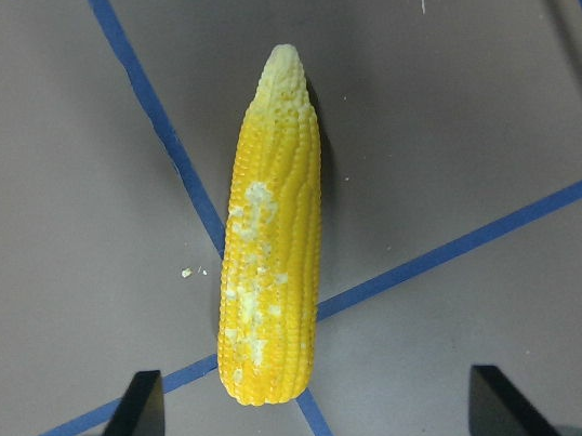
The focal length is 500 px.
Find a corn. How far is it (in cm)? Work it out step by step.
Pixel: (268, 289)
Endpoints: (262, 404), (284, 44)
Size in pixels = √((284 − 262)² + (404 − 44)²) = 361 px
True size ≈ 18.1 cm
Distance = focal length × true size ÷ size in pixels = 500 × 18.1 ÷ 361 = 25.1 cm
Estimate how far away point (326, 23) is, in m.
0.27
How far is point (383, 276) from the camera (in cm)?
29.2
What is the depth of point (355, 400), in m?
0.30
